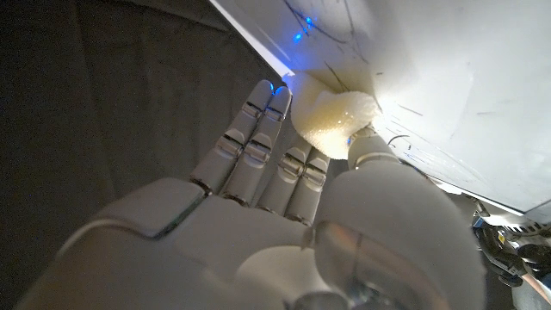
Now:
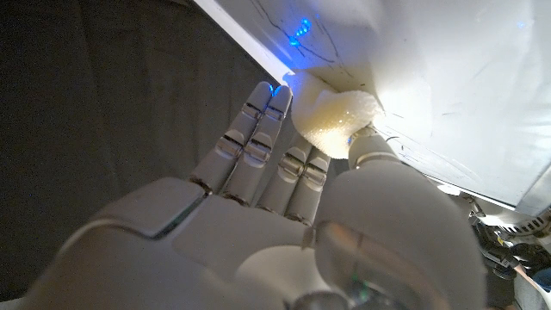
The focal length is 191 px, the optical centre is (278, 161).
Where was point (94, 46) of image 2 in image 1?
[93, 59]
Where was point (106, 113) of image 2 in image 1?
[104, 125]
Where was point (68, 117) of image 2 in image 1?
[65, 131]
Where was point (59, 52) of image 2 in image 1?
[57, 65]
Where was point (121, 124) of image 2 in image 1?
[120, 136]
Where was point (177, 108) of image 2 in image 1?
[177, 119]
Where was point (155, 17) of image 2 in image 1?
[155, 30]
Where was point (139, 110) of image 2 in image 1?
[138, 122]
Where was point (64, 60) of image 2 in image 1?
[61, 74]
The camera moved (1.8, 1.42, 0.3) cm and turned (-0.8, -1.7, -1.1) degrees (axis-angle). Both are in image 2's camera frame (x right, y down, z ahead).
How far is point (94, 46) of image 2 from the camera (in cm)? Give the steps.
In image 1: (93, 59)
Lens distortion: small, but non-square pixels can throw off triangulation
Depth ≈ 37.9 cm
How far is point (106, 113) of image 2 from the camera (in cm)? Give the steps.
In image 1: (104, 125)
Lens distortion: small
Without the rotation = (104, 125) rotated by (0.8, 1.7, 1.1) degrees = (114, 120)
Shift in x = 114 - 106 = 8 px, too small to triangulate
Depth ≈ 43.6 cm
